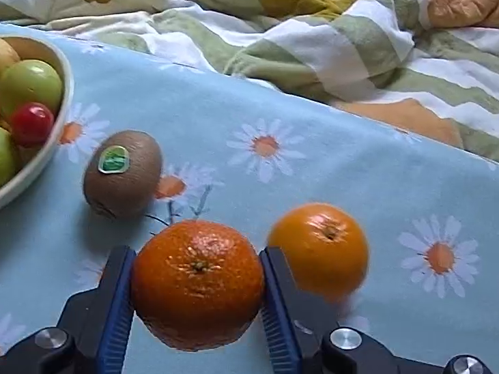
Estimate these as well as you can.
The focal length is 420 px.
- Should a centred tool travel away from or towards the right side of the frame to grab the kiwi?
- away from
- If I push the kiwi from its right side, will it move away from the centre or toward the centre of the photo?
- away from the centre
